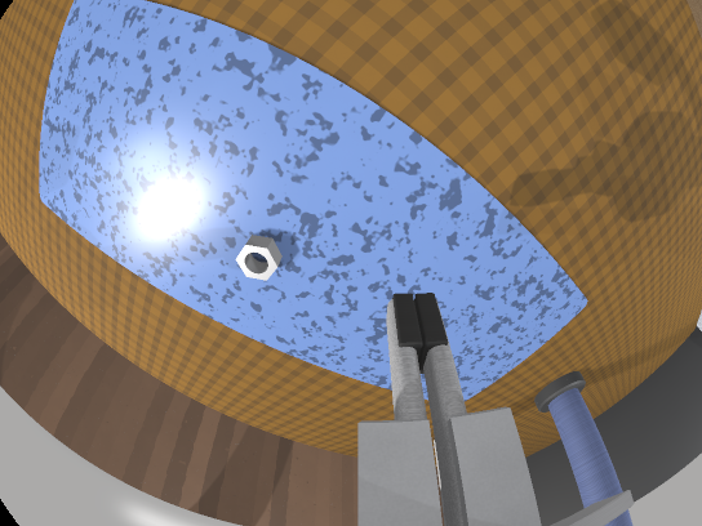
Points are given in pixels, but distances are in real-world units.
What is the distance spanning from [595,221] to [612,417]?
0.793m

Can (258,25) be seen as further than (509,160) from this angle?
No

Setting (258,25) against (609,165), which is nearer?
(258,25)

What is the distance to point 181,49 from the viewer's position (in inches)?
4.17

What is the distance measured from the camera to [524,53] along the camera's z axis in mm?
104

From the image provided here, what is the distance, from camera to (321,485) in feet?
1.701

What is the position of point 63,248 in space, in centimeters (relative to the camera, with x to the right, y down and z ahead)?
(-32.4, -1.5, 18.5)

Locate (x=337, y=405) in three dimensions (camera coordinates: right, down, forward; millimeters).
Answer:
(-18, 174, 303)

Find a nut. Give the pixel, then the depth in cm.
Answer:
(254, 264), 18.2 cm

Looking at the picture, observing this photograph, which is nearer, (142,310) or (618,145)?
(618,145)

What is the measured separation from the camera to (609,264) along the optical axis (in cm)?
18.6

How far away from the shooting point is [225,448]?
1.485 ft

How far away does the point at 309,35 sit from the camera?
109mm

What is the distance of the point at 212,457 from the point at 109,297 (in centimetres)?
41.5

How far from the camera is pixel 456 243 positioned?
0.579ft

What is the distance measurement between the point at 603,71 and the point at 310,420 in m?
0.486

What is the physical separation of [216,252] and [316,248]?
0.076m

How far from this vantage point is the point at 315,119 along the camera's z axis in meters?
0.135
